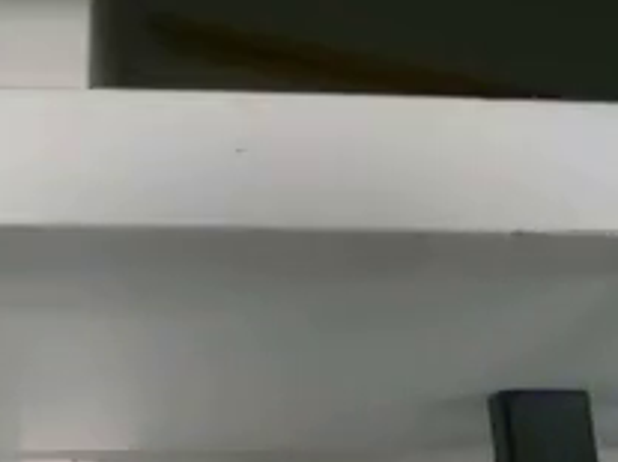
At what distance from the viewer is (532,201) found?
126 millimetres

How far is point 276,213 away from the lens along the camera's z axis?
121mm

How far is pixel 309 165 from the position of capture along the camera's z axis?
0.12m

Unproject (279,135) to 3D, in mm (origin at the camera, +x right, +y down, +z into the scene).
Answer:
(-4, -12, 124)

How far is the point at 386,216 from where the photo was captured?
4.85 inches

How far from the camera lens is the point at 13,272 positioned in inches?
5.20

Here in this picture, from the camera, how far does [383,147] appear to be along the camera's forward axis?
12.6 cm

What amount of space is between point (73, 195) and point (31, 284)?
0.082ft

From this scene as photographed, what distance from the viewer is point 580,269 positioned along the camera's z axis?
13.9 cm

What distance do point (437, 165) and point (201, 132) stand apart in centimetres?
3.0

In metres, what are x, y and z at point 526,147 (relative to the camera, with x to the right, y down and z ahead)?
(0.027, -0.010, 0.128)

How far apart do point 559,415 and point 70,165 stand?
13.0 cm

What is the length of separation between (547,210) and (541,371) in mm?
73

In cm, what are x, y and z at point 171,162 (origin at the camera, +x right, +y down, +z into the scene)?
(-1.7, -0.8, 12.1)

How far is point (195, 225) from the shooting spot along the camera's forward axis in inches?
4.71

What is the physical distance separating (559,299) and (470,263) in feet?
0.07

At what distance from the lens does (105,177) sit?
120 millimetres

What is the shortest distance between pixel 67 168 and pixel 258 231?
0.03 metres
